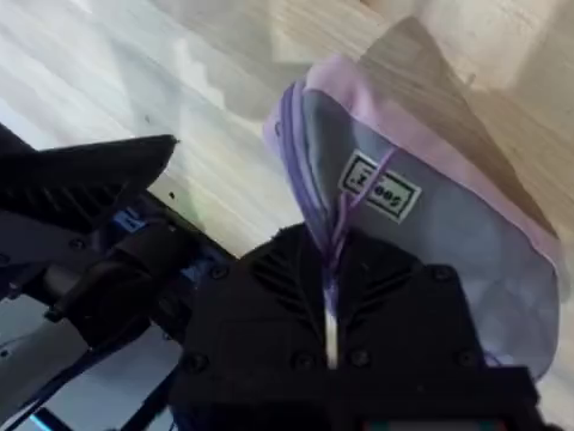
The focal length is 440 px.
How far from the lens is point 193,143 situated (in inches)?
16.32

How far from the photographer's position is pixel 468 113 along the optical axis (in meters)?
0.27

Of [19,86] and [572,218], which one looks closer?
[572,218]

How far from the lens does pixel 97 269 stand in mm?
400

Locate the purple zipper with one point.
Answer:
(293,146)

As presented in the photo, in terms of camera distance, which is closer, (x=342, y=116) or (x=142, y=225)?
(x=342, y=116)

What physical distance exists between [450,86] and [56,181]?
0.742 feet

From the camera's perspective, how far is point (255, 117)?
36.3cm

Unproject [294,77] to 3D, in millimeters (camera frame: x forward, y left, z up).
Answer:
(324, -6, 103)

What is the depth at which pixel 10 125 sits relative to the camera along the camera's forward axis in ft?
1.85

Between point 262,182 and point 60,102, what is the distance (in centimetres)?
25.4

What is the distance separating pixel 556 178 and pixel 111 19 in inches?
14.74

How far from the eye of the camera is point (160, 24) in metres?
0.36

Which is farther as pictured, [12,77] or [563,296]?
[12,77]

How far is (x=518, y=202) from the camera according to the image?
0.925 ft

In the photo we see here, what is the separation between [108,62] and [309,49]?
21.3 centimetres

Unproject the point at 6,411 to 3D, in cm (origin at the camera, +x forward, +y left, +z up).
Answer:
(34.5, 20.6, -14.5)

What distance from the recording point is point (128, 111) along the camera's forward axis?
0.44 meters
